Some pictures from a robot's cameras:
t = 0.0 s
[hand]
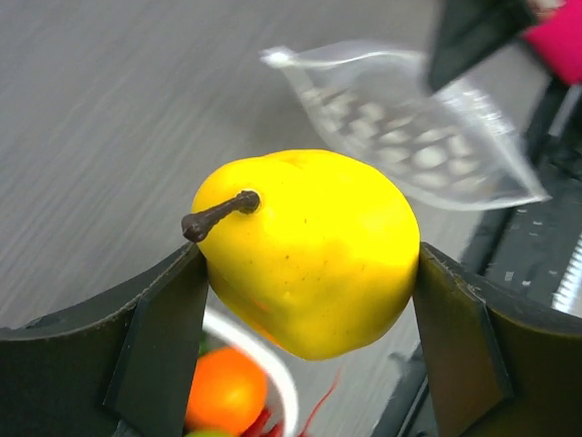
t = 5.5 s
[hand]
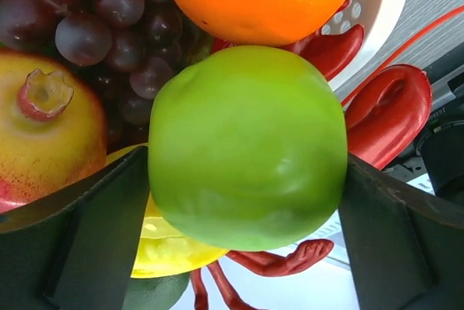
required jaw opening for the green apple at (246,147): 68 millimetres
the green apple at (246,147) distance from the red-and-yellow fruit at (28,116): 76 millimetres
